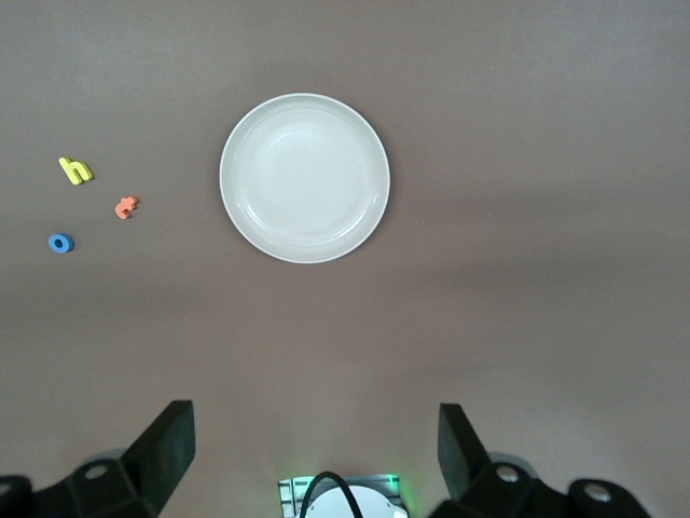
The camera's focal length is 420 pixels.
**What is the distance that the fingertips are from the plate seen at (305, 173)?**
37.9cm

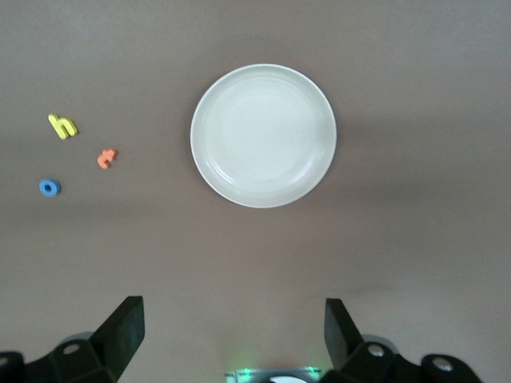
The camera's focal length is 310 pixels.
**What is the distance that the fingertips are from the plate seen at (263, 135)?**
30.8cm

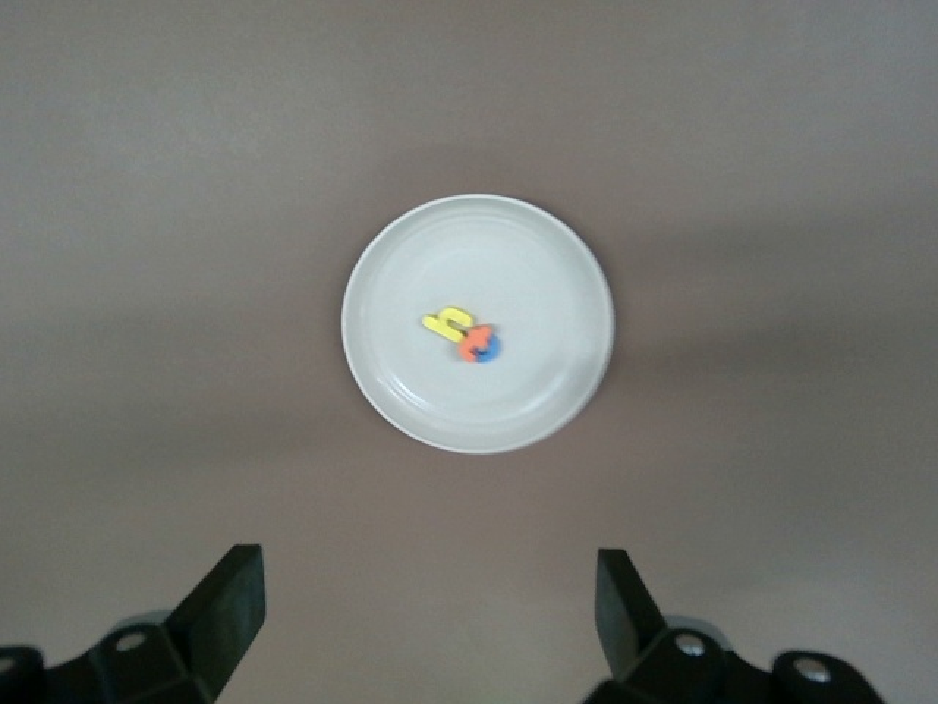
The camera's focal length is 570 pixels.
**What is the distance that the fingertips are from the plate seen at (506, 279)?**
28.8cm

